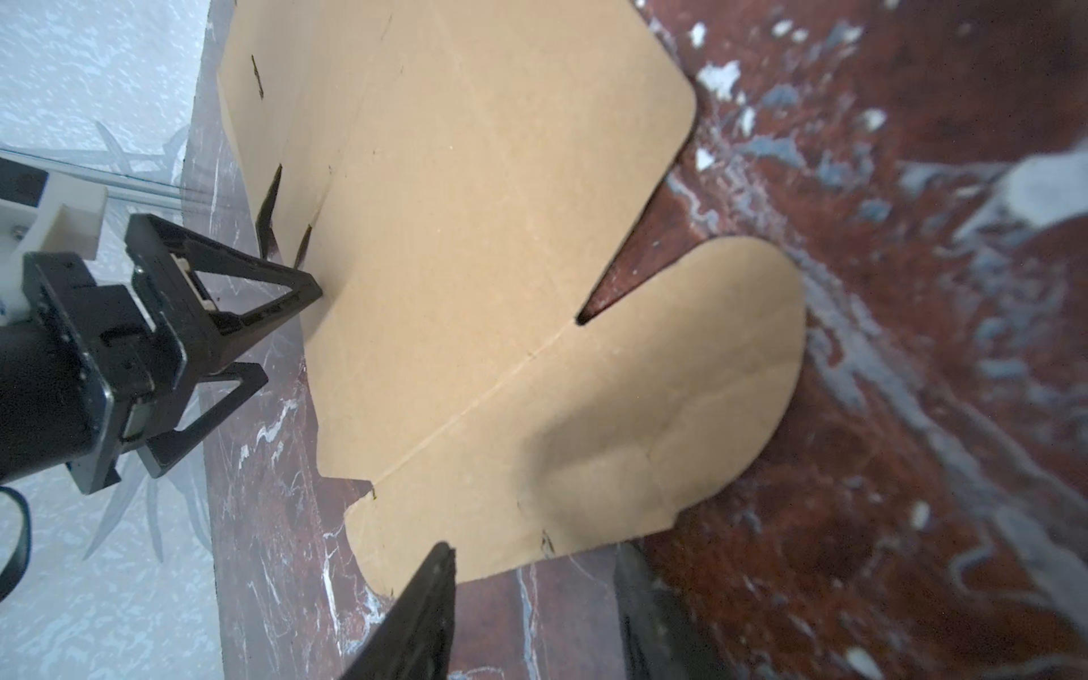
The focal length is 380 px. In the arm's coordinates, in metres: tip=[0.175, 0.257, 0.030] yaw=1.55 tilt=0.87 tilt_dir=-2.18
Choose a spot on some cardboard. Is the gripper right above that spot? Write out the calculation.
Cardboard: pixel (474, 133)
Spot straight below the gripper: (572, 532)
Offset right in the image ~ -0.040 m
Offset up in the image ~ 0.116 m
Image right, in the arm's axes = (cos(yaw), sin(yaw)) = (cos(1.55), sin(1.55)) = (0.021, 1.000)
Image up, in the arm's axes = (-sin(yaw), cos(yaw)) = (-1.000, 0.021)
Move = offset right * image right + offset up * image up = -0.040 * (0.021, 1.000) + 0.116 * (-1.000, 0.021) = (-0.117, -0.038) m
Target = tip + move = (0.175, 0.257) + (-0.117, -0.038) = (0.058, 0.219) m
Length of the move = sqrt((-0.117)**2 + (-0.038)**2) = 0.123 m
Lined up (within 0.02 m)? 0.123 >= 0.02, so no
